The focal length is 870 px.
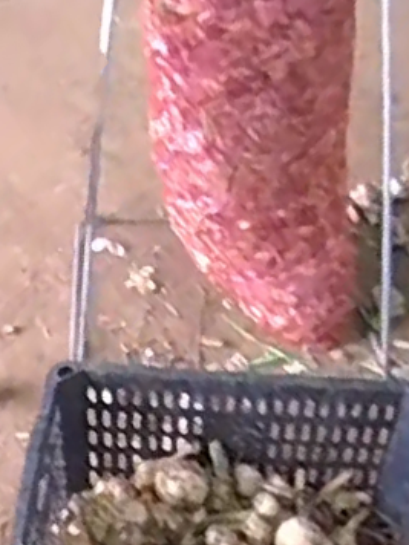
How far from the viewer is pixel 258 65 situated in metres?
1.12

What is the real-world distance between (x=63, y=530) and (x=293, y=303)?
1.826 feet

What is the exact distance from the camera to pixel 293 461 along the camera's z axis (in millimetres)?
1075

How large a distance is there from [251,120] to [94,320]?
1.452ft

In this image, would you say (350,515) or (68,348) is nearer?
(350,515)

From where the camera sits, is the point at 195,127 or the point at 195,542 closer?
the point at 195,542

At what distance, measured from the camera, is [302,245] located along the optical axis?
1.31 m

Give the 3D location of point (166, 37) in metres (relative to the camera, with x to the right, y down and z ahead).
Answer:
(-0.049, -0.297, 1.119)

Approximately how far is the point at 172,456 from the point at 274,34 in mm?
533

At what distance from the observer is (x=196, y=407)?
1.02 meters

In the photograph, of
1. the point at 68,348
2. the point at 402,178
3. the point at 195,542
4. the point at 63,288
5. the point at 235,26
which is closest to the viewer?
the point at 195,542

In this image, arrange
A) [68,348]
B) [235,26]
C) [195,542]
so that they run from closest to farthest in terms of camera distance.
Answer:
[195,542] < [235,26] < [68,348]

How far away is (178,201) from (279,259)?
0.571 ft

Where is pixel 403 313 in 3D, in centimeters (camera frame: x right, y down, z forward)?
(33.3, 6.9, 150.2)

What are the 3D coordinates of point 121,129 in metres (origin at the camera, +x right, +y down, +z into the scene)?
(-0.172, -0.296, 1.814)

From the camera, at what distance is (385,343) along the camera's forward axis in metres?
1.41

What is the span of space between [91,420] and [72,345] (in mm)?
293

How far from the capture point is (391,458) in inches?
41.50

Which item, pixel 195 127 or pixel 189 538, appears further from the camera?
pixel 195 127

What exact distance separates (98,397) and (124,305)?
0.45 m

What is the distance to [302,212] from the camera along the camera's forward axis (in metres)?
1.29

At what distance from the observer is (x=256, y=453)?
3.460 ft

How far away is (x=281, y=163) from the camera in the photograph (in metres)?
1.20
